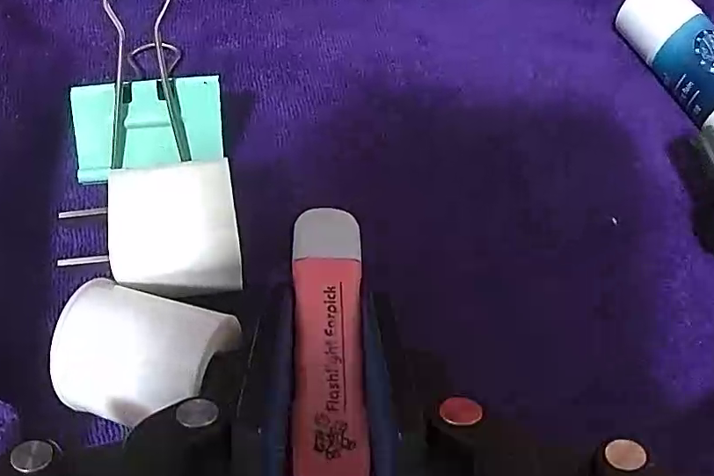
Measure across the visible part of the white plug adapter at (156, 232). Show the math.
Physical size ≈ 2.8 cm
Edges: (108, 237), (237, 224)
Apparent size = √((237 - 108)² + (237 - 224)²) = 130 px
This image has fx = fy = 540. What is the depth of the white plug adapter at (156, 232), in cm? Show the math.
Distance = focal length · physical size / apparent size = 540 · 2.8 / 130 = 11.6 cm
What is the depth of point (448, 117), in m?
0.171
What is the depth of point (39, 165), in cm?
13.6
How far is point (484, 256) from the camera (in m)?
0.146
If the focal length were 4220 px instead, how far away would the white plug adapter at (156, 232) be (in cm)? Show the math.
Distance = focal length · physical size / apparent size = 4220 · 2.8 / 130 = 90.9 cm
